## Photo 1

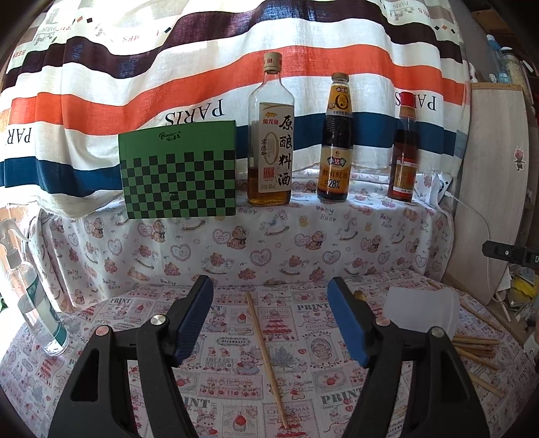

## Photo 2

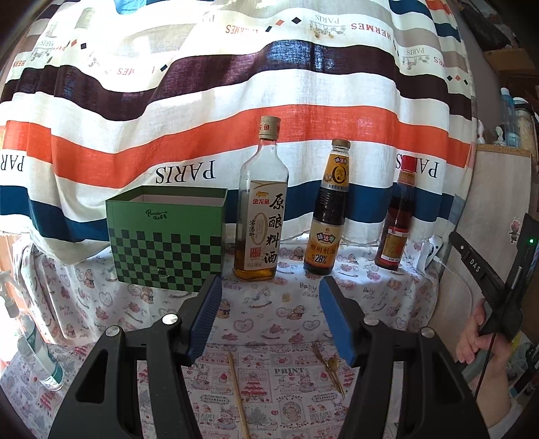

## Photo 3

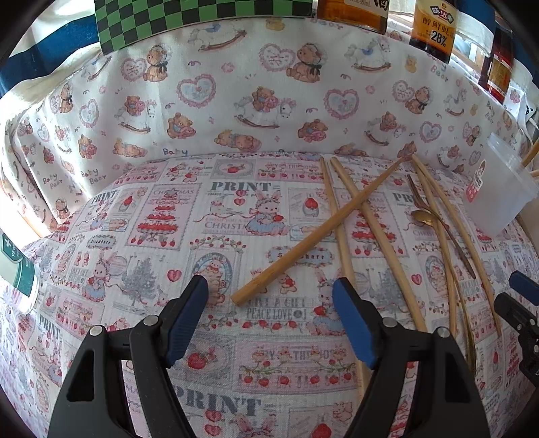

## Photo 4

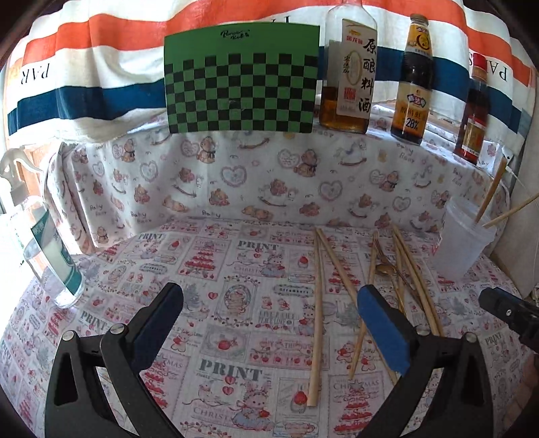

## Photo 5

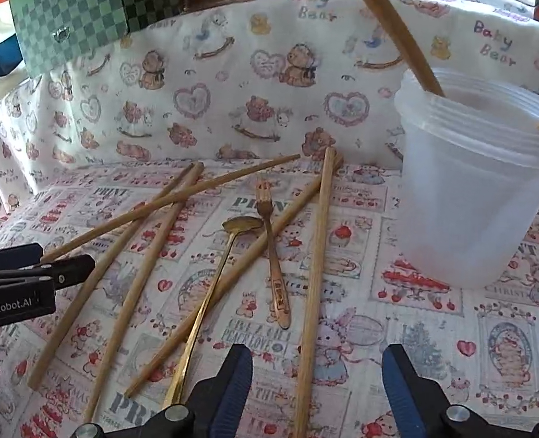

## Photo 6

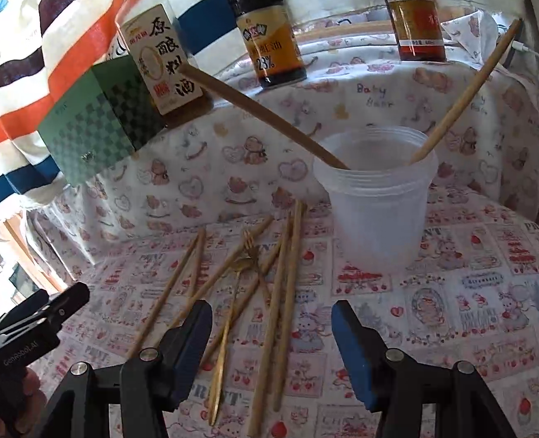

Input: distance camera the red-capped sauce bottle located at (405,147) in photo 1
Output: about 355 millimeters
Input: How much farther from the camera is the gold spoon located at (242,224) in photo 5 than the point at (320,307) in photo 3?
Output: 103 millimeters
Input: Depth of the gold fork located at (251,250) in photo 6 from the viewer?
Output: about 279 millimeters
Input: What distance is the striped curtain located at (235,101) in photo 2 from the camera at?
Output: about 306 millimeters
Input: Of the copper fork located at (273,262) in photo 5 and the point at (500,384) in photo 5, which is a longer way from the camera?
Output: the copper fork located at (273,262) in photo 5
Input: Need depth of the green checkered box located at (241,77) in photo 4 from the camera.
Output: about 178 millimeters
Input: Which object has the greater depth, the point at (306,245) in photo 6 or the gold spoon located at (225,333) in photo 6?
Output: the point at (306,245) in photo 6
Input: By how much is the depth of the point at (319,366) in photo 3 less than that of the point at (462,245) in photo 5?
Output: 47 millimeters
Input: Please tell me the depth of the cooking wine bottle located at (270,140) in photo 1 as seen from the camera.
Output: about 289 millimeters
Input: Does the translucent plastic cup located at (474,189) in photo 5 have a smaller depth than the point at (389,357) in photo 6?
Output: nope
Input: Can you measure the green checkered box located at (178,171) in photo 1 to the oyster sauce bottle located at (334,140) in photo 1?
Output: about 259 millimeters
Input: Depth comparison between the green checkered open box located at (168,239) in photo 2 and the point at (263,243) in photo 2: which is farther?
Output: the point at (263,243) in photo 2
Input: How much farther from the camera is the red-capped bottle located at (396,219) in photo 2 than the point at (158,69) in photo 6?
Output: 142 millimeters
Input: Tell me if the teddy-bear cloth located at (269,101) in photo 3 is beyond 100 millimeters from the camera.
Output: yep
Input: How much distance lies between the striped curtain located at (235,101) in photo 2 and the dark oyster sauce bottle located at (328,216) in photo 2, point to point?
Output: about 255 millimeters
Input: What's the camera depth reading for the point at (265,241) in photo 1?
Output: about 335 millimeters
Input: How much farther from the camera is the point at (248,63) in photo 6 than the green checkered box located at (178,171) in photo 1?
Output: 62 millimeters
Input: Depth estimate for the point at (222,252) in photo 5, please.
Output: about 206 millimeters
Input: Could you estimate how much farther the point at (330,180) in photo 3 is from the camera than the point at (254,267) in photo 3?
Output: about 54 millimeters
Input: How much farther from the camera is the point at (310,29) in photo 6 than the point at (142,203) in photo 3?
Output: 146 millimeters
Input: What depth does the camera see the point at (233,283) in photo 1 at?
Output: about 353 millimeters
